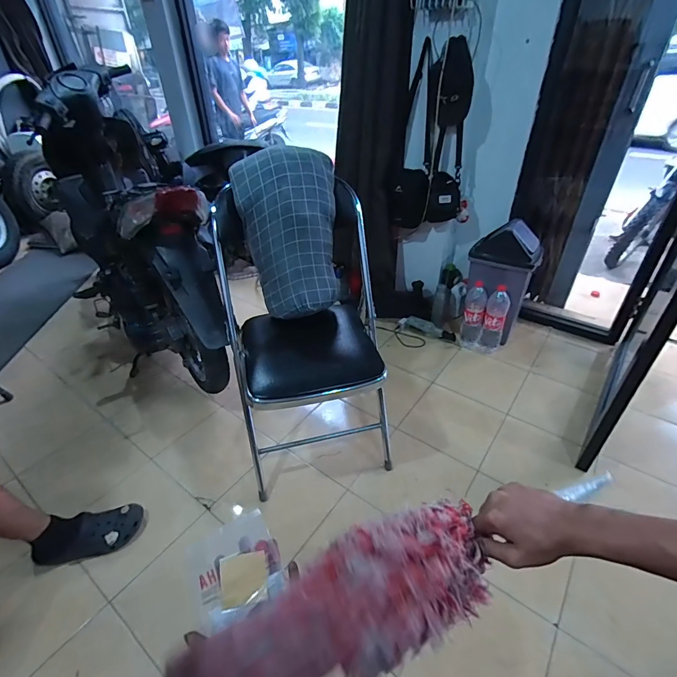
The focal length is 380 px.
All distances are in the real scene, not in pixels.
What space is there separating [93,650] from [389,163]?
1.781 m

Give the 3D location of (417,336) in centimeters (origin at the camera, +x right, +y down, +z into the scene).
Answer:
(36.1, -1.0, 174.3)

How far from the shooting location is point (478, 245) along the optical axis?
1542 mm

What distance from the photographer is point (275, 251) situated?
1.019 m

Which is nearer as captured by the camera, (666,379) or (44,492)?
(44,492)

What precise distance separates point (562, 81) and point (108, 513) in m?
2.149

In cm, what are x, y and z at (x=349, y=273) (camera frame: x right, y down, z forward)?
(5.2, -30.9, 181.9)

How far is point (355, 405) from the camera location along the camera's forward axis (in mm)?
1391

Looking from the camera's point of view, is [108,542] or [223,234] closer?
[108,542]

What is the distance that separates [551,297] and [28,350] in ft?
7.992

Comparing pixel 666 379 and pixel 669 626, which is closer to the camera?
pixel 669 626

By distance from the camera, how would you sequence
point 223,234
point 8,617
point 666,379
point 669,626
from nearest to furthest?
point 669,626 → point 8,617 → point 666,379 → point 223,234

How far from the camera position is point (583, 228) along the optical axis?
169.8 centimetres

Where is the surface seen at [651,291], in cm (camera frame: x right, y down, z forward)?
(124.0, -18.7, 150.7)

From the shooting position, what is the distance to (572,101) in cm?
154.8

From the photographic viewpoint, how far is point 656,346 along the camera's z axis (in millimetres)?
919

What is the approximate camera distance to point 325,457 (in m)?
1.262

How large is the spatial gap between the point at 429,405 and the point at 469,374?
322 mm

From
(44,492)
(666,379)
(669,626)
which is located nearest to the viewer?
(669,626)

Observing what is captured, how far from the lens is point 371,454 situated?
1258 millimetres

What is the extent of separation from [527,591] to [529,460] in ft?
1.343

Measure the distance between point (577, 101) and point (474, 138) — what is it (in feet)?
1.429

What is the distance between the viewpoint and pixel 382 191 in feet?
5.348
